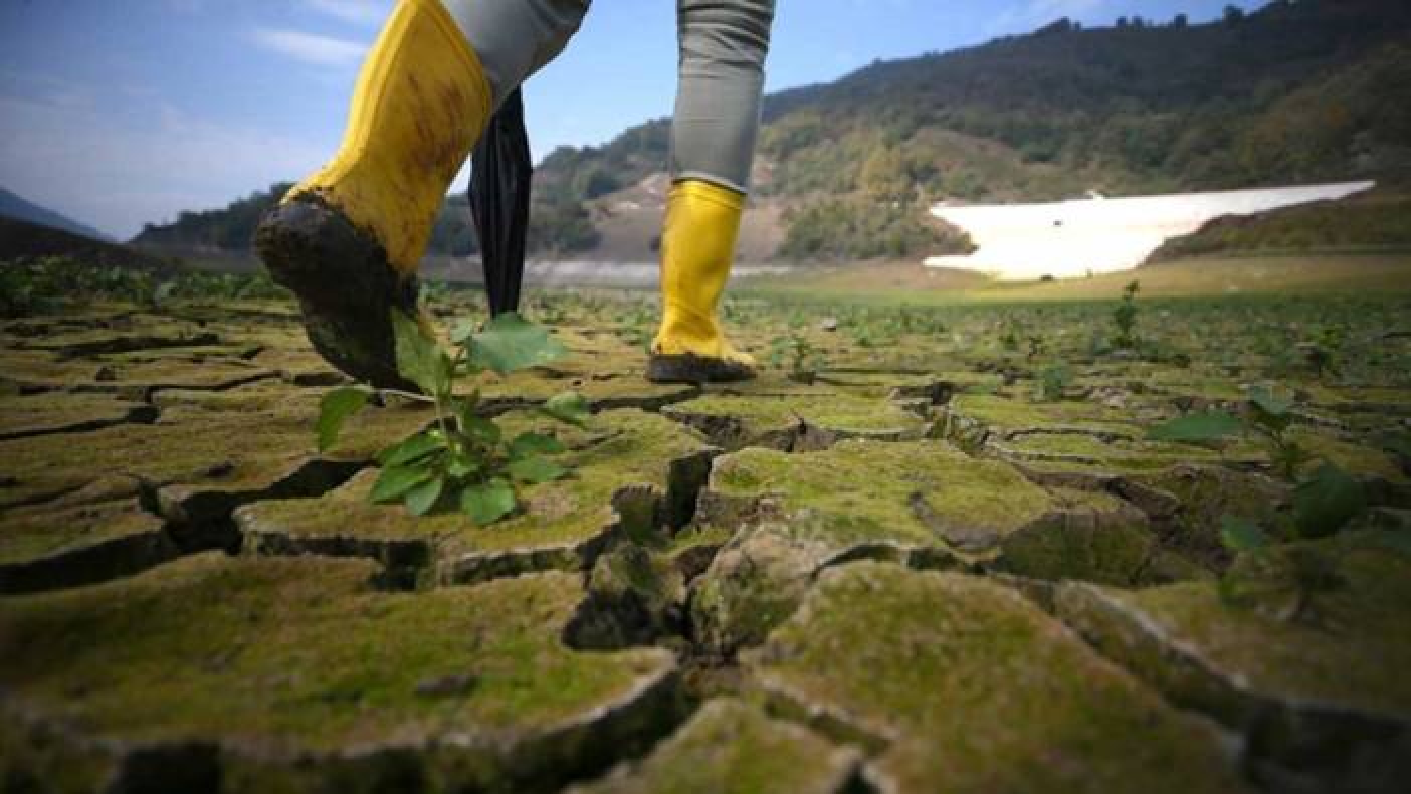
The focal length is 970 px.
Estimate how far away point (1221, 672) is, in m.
0.548
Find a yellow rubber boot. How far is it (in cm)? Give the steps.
Pixel: (698, 286)
Endpoints: (694, 382), (702, 181)
Size in pixels = sqrt((702 - 694)^2 + (382 - 181)^2) = 201 px
Actual size: about 28.2 cm
Depth = focal length * actual size / size in pixels = 970 * 28.2 / 201 = 136.1 cm
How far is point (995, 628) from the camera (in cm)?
60.3
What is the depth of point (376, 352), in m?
0.991
